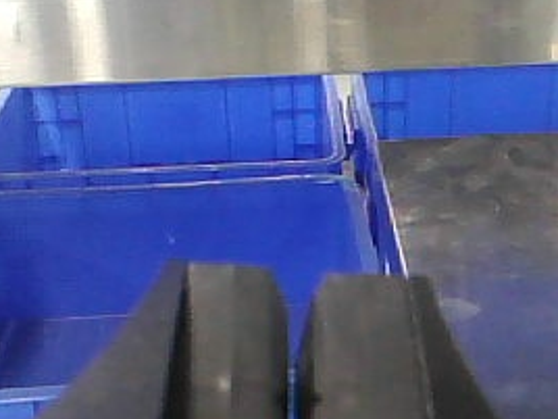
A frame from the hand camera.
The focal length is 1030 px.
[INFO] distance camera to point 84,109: 135.0 centimeters
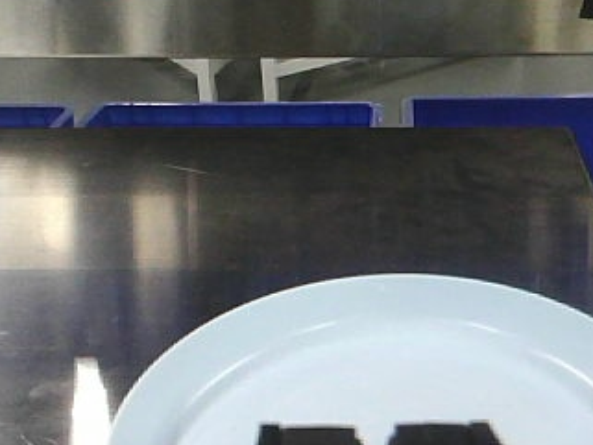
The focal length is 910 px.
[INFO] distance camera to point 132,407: 30.5 centimeters
